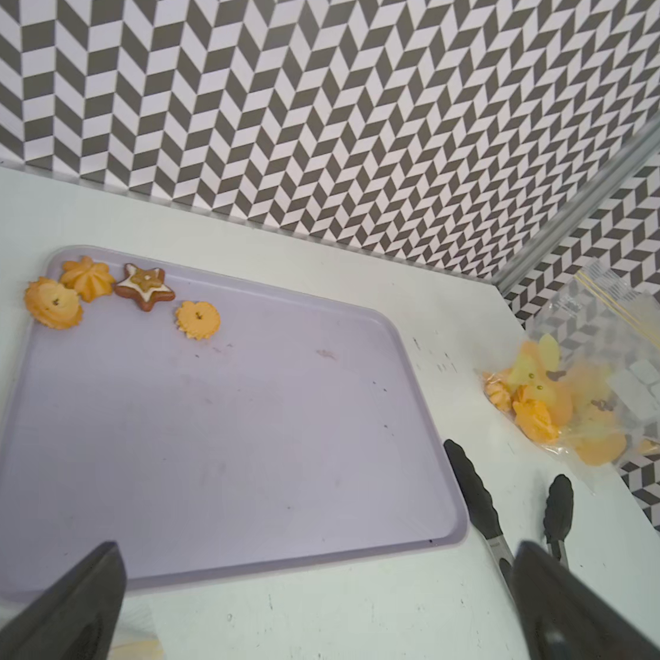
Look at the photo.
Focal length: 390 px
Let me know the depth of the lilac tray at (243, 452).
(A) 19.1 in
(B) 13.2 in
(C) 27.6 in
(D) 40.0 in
B
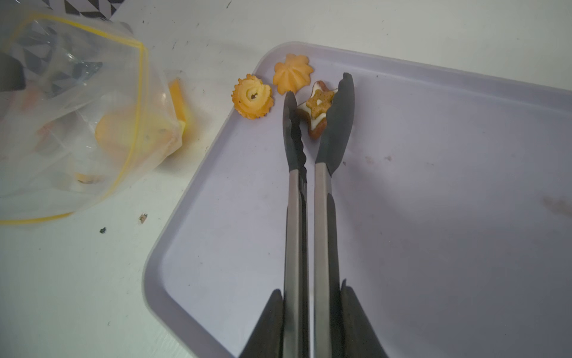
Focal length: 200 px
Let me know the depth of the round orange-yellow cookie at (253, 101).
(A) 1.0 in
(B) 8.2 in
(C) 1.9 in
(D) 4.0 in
B
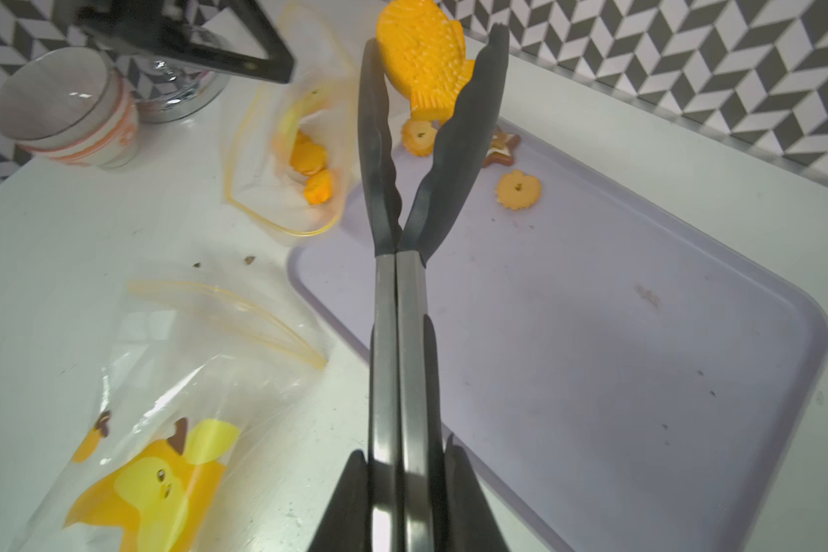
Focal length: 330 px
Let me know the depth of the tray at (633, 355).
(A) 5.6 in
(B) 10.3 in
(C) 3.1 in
B
